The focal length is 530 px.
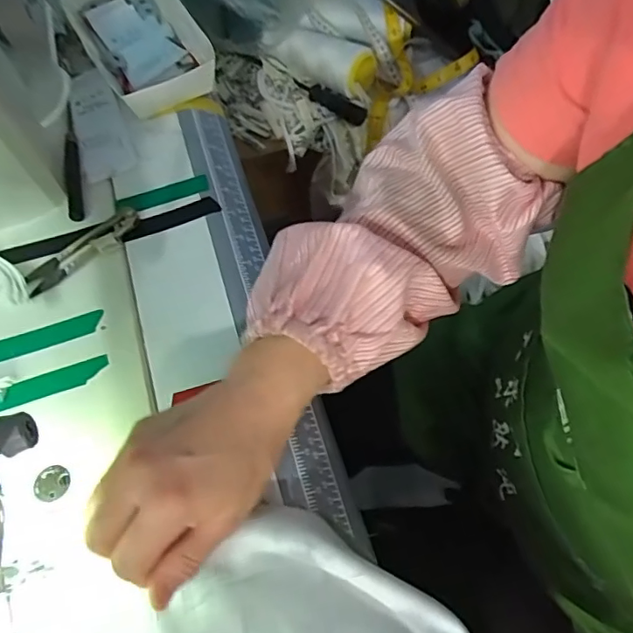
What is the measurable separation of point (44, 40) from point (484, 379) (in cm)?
45.2

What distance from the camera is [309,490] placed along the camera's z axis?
0.324 m

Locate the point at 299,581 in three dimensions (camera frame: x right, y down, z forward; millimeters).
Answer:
(-10, 149, 298)

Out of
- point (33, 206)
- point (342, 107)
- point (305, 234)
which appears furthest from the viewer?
point (342, 107)

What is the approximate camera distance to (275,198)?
778mm

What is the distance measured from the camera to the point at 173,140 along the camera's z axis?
1.495 ft

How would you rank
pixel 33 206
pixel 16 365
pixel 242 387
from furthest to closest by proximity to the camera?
pixel 33 206 > pixel 16 365 > pixel 242 387

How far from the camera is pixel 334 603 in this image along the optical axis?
0.293 m

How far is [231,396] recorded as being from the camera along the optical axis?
296 millimetres

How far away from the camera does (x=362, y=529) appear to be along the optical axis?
328 mm

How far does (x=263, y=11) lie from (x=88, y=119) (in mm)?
289

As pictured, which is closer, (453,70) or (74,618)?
(74,618)

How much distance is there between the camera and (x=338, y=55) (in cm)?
68.5

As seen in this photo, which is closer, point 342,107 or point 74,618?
point 74,618

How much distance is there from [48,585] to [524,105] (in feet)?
1.222

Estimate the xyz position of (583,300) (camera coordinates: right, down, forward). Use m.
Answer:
(0.121, -0.007, 0.240)

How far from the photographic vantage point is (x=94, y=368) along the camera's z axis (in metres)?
0.371

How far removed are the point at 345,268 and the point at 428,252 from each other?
54 mm

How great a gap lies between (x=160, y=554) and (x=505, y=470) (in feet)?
0.939

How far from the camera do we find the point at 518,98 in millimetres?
278

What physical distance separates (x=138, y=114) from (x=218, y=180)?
0.317 feet

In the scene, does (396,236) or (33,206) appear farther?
(33,206)

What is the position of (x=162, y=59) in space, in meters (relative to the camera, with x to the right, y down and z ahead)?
(-0.140, -0.233, 0.481)
